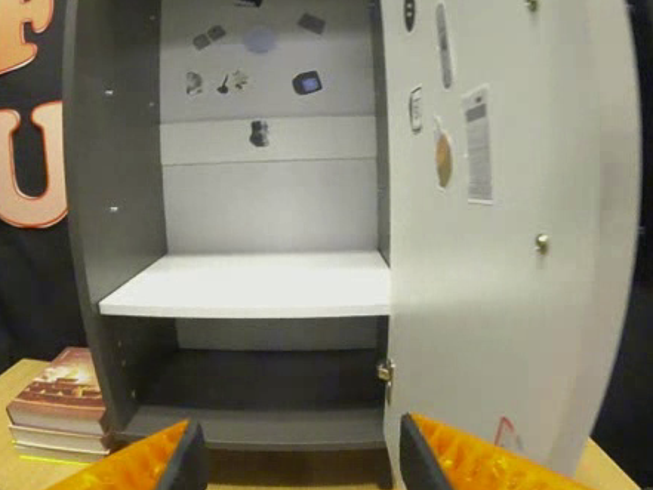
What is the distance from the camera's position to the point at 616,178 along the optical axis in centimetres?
11.9

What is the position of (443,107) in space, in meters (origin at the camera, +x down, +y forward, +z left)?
(-0.097, 0.280, -0.075)

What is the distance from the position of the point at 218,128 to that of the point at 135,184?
186 millimetres

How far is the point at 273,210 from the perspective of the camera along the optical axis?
774 mm

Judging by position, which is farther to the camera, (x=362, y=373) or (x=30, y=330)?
(x=30, y=330)

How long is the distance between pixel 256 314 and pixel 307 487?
29.2 cm

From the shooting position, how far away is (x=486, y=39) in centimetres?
19.2

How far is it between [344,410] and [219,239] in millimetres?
375

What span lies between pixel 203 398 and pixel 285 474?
169mm

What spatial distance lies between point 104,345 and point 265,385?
261mm

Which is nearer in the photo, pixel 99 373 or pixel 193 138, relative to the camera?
pixel 99 373

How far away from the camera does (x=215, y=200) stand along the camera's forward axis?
76.0cm

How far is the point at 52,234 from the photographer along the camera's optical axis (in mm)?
933

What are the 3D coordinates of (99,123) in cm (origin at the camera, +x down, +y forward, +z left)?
(-16.4, 50.8, 27.5)

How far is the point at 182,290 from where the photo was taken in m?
0.565

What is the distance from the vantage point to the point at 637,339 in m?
0.956

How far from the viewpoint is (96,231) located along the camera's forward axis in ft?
1.691

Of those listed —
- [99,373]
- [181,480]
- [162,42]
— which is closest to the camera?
[181,480]

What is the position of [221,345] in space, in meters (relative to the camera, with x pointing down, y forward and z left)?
(0.203, 0.799, 0.182)

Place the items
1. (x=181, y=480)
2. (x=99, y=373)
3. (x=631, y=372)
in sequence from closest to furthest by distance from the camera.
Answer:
(x=181, y=480)
(x=99, y=373)
(x=631, y=372)

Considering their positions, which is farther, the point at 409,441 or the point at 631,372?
the point at 631,372

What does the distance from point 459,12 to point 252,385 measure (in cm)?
62.1

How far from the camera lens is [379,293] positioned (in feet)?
1.849
